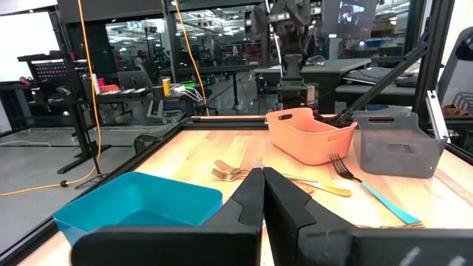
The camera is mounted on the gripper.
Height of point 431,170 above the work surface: 1.5 centimetres.
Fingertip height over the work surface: 17.8 centimetres.
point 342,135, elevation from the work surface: 6.5 centimetres.
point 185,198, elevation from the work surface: 3.8 centimetres.
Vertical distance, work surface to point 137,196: 2.0 centimetres.
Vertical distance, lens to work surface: 23.0 centimetres.
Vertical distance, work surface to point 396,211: 0.0 centimetres.
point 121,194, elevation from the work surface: 3.3 centimetres.
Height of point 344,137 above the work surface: 6.0 centimetres.
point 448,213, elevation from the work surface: 0.0 centimetres.
